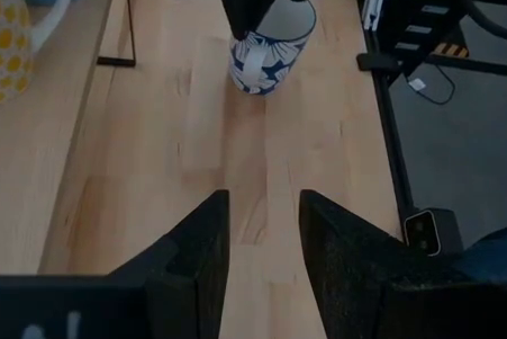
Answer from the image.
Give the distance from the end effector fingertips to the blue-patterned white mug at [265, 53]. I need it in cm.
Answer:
29.0
